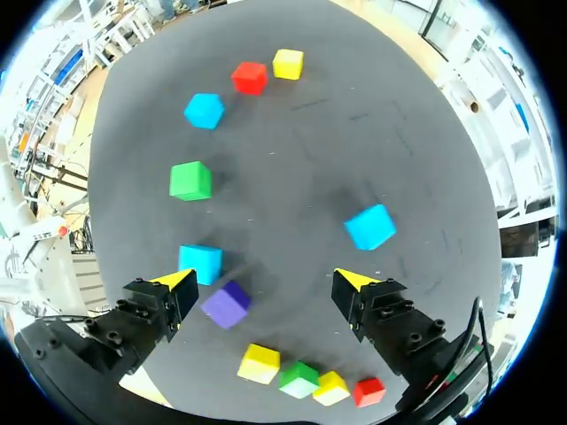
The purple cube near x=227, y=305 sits 13.4 cm from the camera.
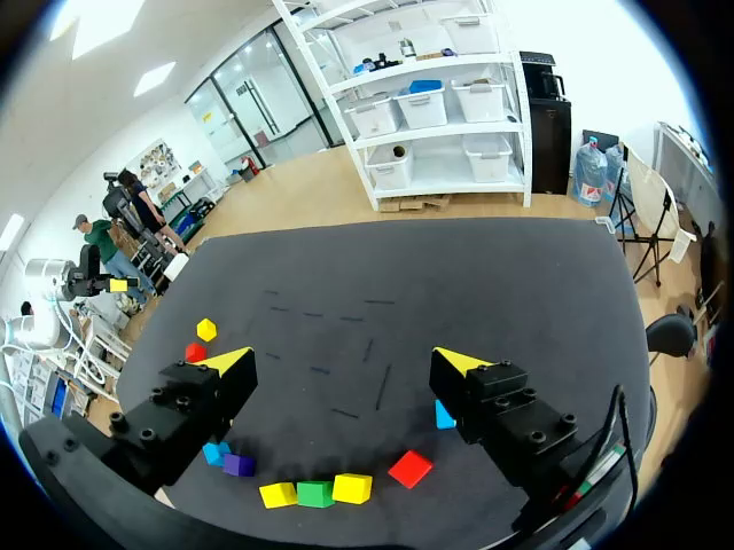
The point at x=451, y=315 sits 28.6 cm from the camera.
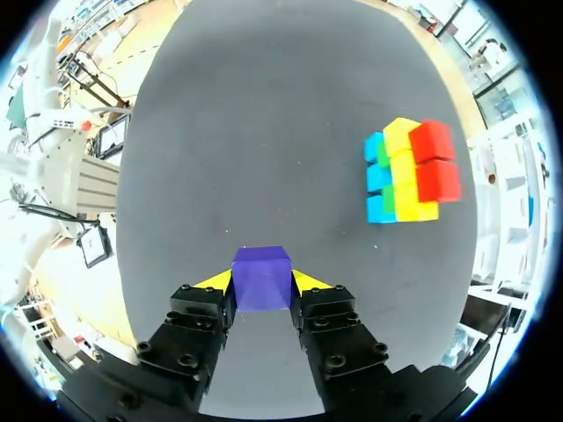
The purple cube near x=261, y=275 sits 9.5 cm from the camera.
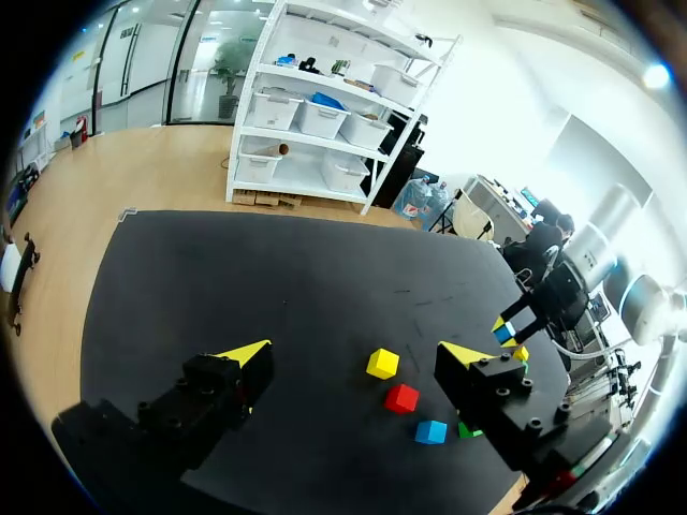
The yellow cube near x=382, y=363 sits 26.9 cm from the camera.
